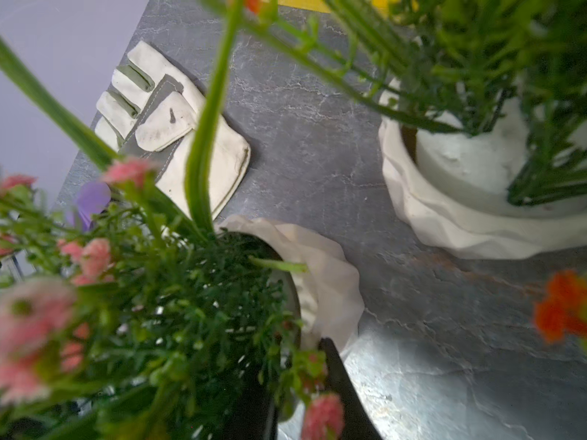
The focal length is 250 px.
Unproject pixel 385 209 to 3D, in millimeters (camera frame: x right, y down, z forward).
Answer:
(59, -6, 158)

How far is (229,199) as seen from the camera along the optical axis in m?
0.212

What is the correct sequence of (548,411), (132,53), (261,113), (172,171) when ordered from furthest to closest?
(132,53)
(172,171)
(261,113)
(548,411)

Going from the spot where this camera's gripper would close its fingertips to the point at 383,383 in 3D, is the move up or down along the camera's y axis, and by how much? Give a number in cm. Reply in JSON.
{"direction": "down", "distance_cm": 4.0}

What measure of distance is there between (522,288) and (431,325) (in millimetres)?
47

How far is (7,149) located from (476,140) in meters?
0.474

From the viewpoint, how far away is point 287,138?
0.649ft

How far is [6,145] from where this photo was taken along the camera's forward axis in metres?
0.303

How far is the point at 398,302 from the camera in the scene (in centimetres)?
14.7

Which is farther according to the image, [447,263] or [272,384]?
[447,263]

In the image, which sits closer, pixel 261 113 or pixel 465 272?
pixel 465 272

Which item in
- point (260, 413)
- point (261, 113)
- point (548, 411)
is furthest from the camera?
point (261, 113)

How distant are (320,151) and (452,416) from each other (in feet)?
0.542

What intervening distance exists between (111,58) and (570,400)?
50.5 cm

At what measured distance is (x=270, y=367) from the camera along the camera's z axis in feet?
0.252

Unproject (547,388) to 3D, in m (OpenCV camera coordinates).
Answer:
(0.119, 0.074, 0.115)

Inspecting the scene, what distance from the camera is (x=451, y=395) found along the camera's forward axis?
130 mm

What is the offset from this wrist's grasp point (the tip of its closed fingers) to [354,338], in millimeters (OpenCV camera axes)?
(36, 20, 58)

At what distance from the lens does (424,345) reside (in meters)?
0.139

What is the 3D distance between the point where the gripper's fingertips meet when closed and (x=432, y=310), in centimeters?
8.8

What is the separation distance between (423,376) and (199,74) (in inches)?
11.86

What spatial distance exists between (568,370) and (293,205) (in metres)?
0.164

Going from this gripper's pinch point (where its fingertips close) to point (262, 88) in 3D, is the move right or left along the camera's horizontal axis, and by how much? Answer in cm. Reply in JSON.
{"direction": "left", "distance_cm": 2.9}

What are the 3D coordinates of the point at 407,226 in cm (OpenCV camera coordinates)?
(7.0, 0.3, 15.1)

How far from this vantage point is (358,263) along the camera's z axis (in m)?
0.160

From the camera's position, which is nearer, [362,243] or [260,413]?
[260,413]

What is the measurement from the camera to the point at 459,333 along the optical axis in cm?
13.2
